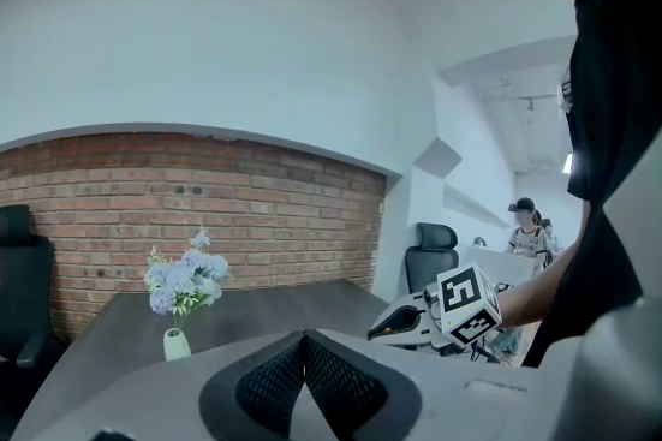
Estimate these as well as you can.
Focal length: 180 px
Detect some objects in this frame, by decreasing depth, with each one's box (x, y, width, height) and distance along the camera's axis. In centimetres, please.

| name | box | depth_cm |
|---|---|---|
| black office chair | [405, 222, 54, 71] | 95.4 |
| pale green vase | [163, 329, 28, 33] | 30.0 |
| blue artificial flower bouquet | [144, 228, 84, 106] | 25.4 |

